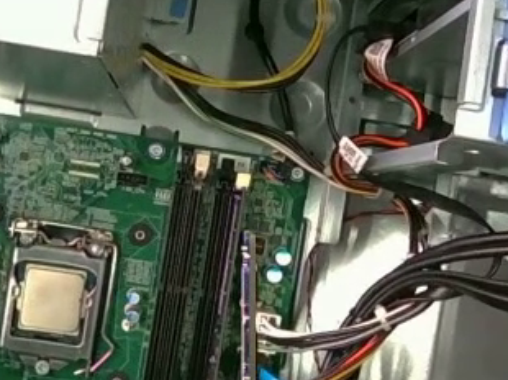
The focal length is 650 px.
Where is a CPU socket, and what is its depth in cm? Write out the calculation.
Pixel: (63, 264)
Endpoints: (52, 357), (66, 227)
Size in pixels = sqrt((66 - 52)^2 + (357 - 227)^2) = 131 px
Real size ≈ 6.5 cm
Depth = focal length * real size / size in pixels = 650 * 6.5 / 131 = 32.3 cm
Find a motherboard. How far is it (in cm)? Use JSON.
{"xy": [27, 256], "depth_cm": 32.1}
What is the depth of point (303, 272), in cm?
34.5
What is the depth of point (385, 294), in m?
0.284
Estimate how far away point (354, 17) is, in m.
0.341
